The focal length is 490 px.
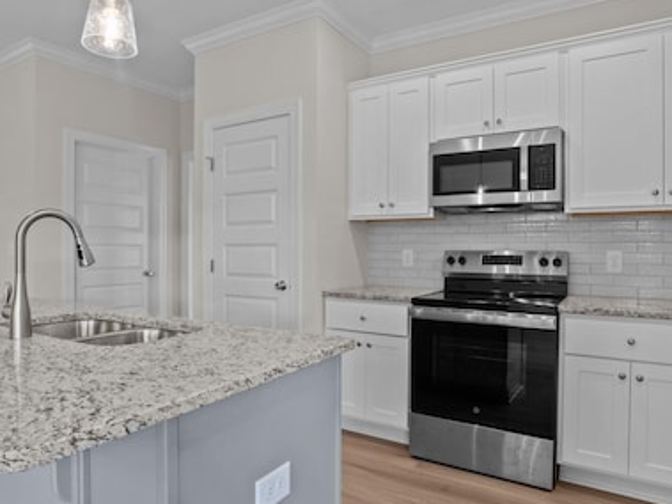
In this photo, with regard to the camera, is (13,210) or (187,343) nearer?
(187,343)

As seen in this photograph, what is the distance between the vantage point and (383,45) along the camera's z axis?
11.5 feet

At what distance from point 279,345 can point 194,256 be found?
8.08 feet

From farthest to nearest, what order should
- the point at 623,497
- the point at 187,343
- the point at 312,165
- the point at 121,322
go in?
the point at 312,165, the point at 623,497, the point at 121,322, the point at 187,343

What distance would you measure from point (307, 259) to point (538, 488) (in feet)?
5.68

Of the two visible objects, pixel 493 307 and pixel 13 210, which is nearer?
pixel 493 307

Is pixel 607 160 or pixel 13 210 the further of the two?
pixel 13 210

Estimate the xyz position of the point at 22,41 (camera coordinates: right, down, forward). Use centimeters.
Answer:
(-231, -155, 362)

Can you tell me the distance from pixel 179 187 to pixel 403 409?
3.17 metres

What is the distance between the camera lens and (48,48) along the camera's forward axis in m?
3.68

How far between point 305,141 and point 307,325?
1.15 m

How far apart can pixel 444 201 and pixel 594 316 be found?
1.04 m

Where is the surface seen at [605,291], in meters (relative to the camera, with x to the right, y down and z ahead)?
(1.53, 0.22, 2.78)

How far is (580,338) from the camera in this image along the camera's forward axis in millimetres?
2346

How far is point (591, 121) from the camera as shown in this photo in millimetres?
2561

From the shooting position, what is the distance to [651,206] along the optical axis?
7.95 feet

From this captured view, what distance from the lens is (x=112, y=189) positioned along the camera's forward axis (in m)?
4.28

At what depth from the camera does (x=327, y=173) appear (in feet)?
10.3

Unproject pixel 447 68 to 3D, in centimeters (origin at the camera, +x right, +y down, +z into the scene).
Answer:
(68, -111, 295)

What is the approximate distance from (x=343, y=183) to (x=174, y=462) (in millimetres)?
2524

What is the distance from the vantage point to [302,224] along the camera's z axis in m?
3.09

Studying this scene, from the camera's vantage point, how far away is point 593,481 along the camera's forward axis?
95.2 inches

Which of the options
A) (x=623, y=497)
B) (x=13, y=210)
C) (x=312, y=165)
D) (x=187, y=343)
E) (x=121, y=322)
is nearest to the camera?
(x=187, y=343)
